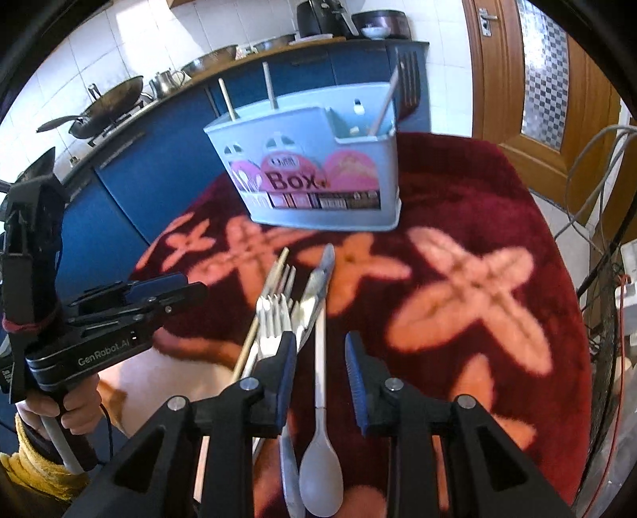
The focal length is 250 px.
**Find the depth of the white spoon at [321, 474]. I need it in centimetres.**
11.3

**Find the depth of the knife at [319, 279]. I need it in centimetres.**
20.5

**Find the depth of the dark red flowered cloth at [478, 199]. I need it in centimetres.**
24.6

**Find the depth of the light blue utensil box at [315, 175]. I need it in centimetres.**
21.5

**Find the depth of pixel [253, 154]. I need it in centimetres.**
21.4

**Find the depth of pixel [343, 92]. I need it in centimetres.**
18.8

